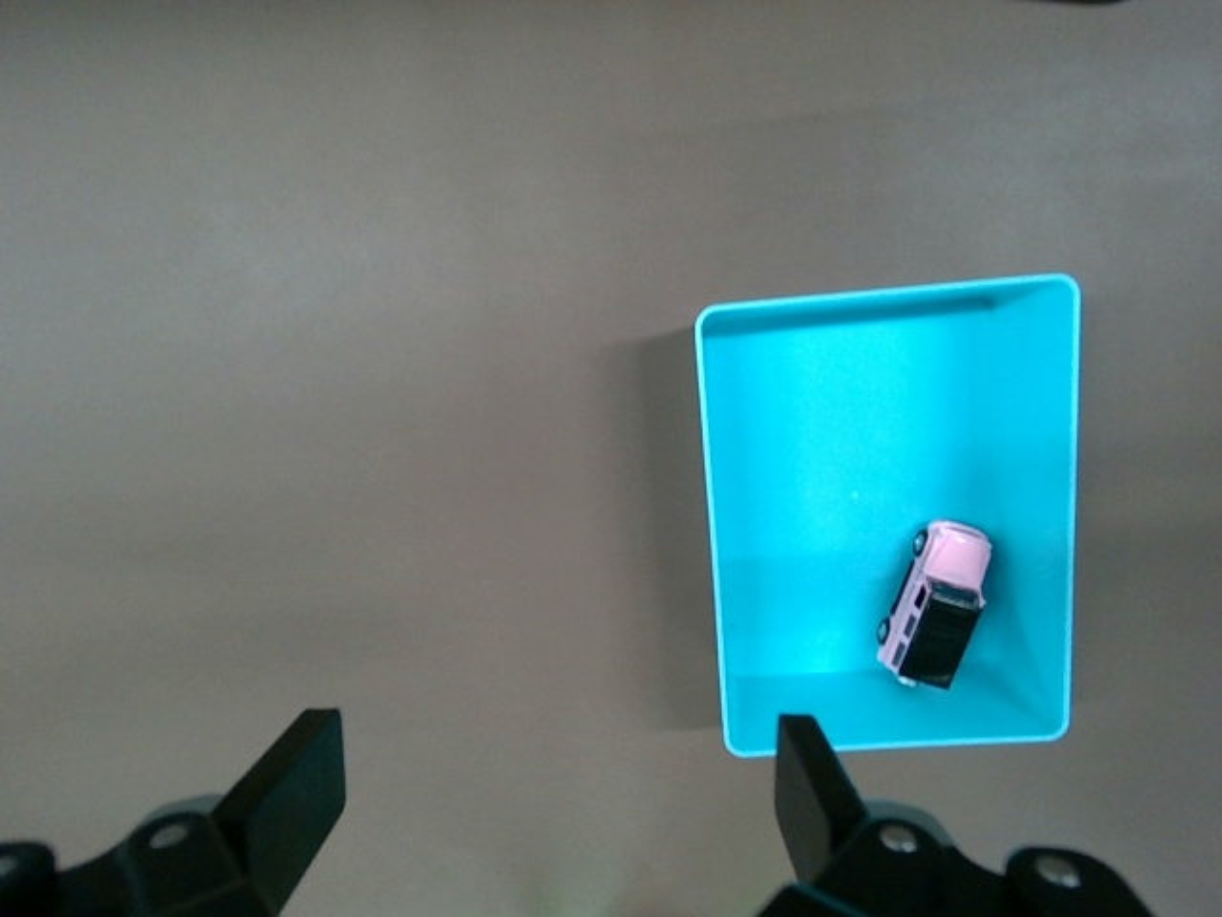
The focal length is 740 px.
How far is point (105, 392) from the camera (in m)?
0.579
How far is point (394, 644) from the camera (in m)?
0.608
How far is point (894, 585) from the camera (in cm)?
56.8
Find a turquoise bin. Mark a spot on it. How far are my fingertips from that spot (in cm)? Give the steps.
Where the fingertips would meet: at (567, 730), depth ~ 16.4 cm
Turquoise bin: at (867, 415), depth ~ 55.2 cm
Forward = object depth - fingertip depth = 55.2 - 16.4 = 38.8 cm
Right of the fingertips ~ 19.9 cm
Down from the fingertips ~ -9.4 cm
Straight-line distance = sqrt(forward**2 + right**2 + down**2) = sqrt(38.8**2 + 19.9**2 + (-9.4)**2) = 44.6 cm
